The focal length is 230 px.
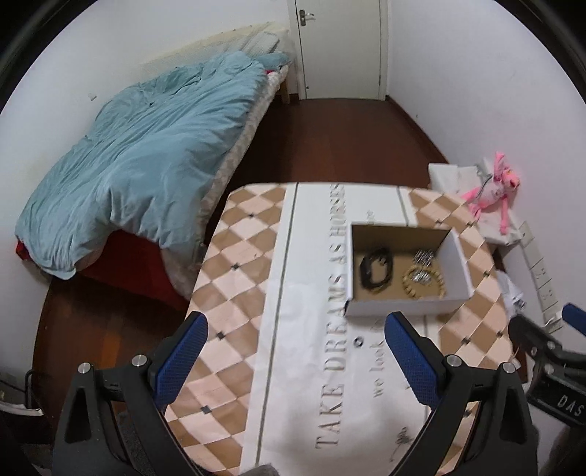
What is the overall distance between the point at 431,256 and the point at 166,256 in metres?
0.528

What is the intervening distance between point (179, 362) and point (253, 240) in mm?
340

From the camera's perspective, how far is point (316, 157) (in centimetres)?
131.6

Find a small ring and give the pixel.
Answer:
(358, 342)

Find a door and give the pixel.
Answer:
(341, 48)

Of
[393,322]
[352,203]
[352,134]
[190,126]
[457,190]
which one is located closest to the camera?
[393,322]

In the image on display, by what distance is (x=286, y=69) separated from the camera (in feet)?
4.726

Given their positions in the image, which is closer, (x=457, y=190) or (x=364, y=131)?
(x=457, y=190)

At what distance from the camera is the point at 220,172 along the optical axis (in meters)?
0.567

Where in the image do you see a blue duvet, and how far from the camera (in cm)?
(147,147), 38.5 cm

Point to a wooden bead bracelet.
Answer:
[423,282]

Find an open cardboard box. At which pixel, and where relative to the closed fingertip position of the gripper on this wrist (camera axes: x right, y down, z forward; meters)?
(460, 256), offset (0.245, -0.023, 0.136)

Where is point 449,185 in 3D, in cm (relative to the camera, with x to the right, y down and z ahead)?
(69.2, -28.3, 80.0)

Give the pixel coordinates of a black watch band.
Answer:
[375, 269]

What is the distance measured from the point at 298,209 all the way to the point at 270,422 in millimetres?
375

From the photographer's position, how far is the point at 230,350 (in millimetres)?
298

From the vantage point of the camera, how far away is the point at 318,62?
1639 mm

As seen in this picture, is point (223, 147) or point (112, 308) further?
point (112, 308)

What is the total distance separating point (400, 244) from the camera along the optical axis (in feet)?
1.119

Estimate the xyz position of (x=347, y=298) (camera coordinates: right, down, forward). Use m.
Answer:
(0.063, 0.058, 0.256)

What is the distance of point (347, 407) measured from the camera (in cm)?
23.7

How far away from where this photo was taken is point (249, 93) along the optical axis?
72.9 centimetres

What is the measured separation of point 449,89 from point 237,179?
1.427 meters
